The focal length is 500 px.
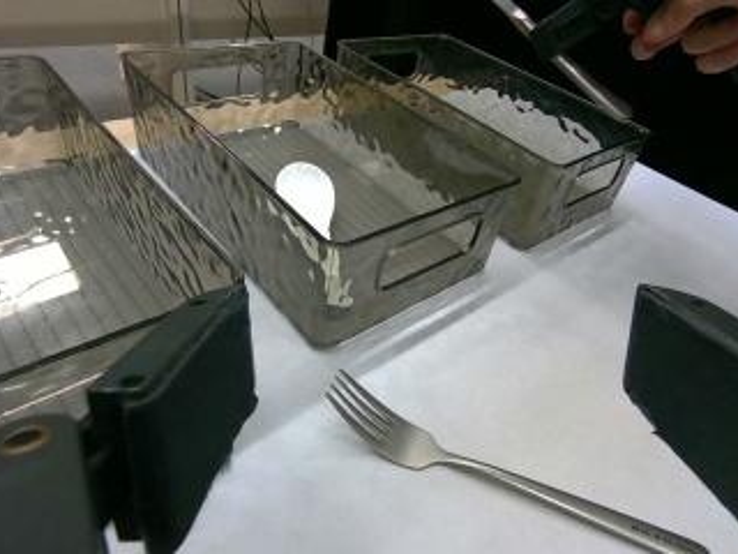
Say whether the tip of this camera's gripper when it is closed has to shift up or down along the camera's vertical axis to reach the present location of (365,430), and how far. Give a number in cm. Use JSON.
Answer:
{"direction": "down", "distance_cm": 6.6}

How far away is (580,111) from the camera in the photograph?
0.461 metres

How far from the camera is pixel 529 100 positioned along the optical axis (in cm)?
49.7

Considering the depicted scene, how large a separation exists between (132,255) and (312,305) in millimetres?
129

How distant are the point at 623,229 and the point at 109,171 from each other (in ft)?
1.328

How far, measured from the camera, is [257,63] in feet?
1.436

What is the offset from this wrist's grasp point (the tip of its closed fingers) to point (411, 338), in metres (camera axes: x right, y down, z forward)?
(0.009, 0.029, 0.188)

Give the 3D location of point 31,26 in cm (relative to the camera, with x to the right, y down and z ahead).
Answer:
(-78.3, -58.3, 121.2)

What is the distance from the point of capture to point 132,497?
0.067 meters

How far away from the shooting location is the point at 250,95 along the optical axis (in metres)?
0.453

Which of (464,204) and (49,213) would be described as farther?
(49,213)

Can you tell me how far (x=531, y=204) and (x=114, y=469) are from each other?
0.343 metres

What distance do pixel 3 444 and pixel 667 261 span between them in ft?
1.491

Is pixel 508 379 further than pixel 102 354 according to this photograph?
Yes

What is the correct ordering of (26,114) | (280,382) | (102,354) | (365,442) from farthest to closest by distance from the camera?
(26,114)
(280,382)
(365,442)
(102,354)

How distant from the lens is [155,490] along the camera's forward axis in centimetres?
6.7

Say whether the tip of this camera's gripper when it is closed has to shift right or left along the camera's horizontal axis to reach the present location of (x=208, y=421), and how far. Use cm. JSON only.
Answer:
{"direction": "left", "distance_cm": 4.2}

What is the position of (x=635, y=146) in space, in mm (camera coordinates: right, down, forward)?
(228, -111, 412)

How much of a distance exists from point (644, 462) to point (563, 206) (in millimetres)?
199

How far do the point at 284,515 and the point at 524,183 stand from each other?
270 mm

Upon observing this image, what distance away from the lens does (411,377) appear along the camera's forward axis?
27.8 cm

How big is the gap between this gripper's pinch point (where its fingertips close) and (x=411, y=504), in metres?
0.146

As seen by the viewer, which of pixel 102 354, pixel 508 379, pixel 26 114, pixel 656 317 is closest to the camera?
pixel 656 317

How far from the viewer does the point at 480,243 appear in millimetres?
328

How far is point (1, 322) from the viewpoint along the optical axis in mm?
266

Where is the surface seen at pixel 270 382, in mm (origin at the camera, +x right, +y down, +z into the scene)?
(-50, 54, 263)
